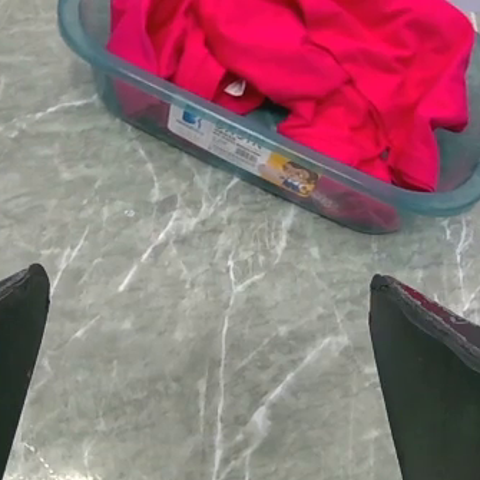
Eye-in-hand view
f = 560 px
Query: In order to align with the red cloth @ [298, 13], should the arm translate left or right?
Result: Right.
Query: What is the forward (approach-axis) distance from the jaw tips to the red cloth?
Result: 15.0 inches.
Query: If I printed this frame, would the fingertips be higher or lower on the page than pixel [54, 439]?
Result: Higher.
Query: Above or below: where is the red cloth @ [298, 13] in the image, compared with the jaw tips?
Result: Above.
